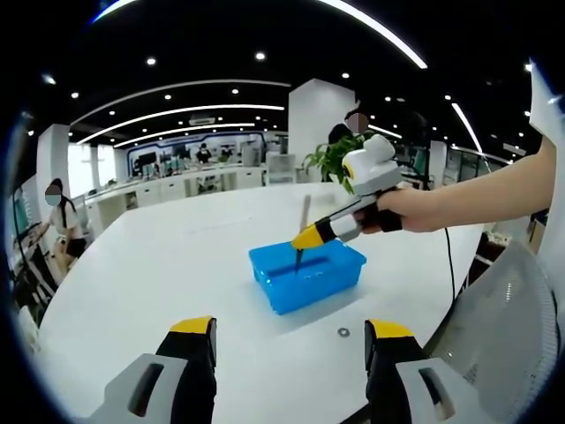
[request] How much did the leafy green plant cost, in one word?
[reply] Unknown
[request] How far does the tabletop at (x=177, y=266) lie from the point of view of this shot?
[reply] 0.347 m
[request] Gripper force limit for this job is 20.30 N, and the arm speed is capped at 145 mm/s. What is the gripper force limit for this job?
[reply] The gripper force limit is 20.30 N.
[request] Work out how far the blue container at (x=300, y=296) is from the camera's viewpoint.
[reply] 0.248 m
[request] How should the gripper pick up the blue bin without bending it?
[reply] Grip the rim gently, keep level
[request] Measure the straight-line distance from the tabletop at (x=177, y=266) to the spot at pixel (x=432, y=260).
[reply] 0.604 m
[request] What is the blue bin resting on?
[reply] The white table
